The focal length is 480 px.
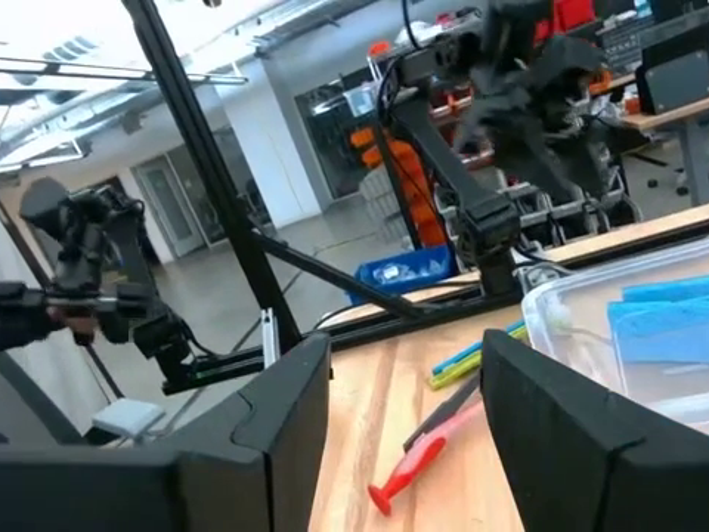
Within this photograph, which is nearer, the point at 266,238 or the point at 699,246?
the point at 699,246

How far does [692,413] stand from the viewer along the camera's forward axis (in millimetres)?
227

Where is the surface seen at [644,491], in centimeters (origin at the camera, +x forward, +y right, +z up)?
(5.3, 3.3, -2.5)

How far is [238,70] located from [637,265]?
5.627 metres

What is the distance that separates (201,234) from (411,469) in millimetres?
5271

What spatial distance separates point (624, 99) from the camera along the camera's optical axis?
2.182 meters

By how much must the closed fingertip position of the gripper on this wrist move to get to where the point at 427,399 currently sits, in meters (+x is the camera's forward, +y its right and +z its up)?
(0.466, 0.078, -0.143)

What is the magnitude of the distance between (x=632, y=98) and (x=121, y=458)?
260.7 cm

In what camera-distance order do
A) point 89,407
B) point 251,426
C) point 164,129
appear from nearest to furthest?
point 251,426, point 89,407, point 164,129

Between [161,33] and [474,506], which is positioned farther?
[161,33]

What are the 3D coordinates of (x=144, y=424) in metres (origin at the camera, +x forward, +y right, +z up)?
(1.100, -0.490, -0.369)

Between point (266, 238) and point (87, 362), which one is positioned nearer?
point (266, 238)

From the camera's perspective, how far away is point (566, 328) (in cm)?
40.2

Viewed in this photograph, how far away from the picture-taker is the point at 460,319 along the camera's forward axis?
2.436ft

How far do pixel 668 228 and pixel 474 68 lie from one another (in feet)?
1.400

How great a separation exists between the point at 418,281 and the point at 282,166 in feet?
11.830

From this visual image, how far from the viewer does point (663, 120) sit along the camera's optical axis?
197.8 centimetres

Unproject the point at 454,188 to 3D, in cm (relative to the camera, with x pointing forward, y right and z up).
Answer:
(71.6, 14.9, 11.6)

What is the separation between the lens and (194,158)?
72.9 centimetres

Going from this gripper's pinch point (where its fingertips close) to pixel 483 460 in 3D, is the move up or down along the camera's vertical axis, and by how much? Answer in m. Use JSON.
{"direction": "down", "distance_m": 0.165}

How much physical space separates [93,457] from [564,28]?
7.991 feet

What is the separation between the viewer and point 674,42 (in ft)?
6.446

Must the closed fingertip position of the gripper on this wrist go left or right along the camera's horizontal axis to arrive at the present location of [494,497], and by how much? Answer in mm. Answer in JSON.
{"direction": "right", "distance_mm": 109}

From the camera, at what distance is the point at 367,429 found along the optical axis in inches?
22.26

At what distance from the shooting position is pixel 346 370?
28.62 inches

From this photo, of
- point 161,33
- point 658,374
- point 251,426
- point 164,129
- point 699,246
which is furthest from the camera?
point 164,129

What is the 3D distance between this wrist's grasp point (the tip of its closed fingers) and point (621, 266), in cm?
34.4
